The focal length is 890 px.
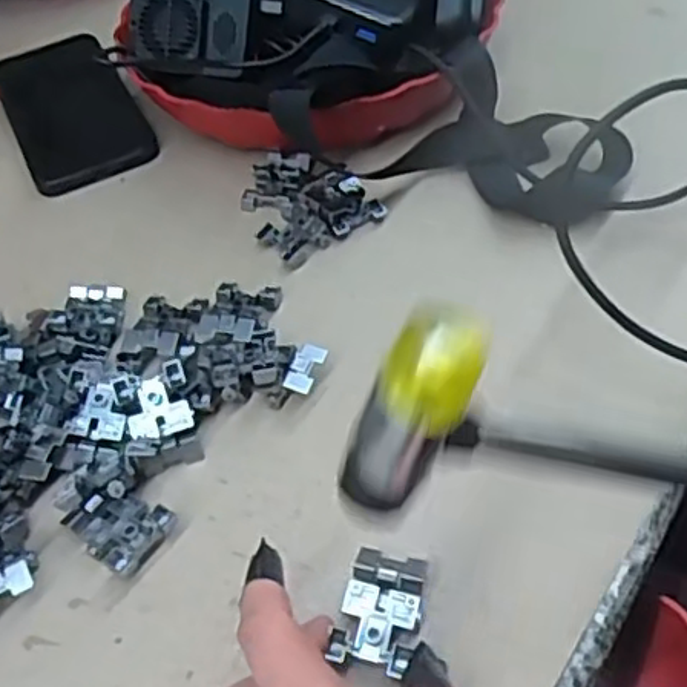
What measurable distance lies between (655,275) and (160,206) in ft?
0.936

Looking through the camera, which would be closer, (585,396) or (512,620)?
(512,620)

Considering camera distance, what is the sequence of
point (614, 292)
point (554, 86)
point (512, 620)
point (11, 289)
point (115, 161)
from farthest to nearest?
point (554, 86) > point (115, 161) > point (11, 289) > point (614, 292) > point (512, 620)

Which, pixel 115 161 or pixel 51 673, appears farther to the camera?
pixel 115 161

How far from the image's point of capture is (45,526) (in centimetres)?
38.7

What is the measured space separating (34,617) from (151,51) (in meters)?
0.340

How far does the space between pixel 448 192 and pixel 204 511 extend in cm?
23.1

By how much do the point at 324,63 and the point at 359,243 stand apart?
0.097 metres

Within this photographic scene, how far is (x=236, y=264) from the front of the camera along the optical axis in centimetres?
48.4

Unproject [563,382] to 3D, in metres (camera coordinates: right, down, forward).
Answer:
(0.099, 0.017, 0.402)

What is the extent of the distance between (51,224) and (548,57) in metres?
0.370

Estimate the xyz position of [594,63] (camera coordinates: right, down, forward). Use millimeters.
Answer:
(182, -204, 638)

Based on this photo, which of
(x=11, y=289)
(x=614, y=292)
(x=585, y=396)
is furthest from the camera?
(x=11, y=289)

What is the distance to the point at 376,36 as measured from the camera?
507mm

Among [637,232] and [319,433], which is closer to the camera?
[319,433]

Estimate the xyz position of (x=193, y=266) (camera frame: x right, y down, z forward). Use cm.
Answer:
(-8.2, -4.3, 48.8)

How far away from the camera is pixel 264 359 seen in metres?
0.419

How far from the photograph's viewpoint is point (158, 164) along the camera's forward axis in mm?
555

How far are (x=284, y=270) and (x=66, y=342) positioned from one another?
0.118 metres

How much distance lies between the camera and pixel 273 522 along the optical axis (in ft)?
1.242

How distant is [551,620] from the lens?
34.4 cm

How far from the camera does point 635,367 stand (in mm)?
413

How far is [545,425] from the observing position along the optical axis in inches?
15.29
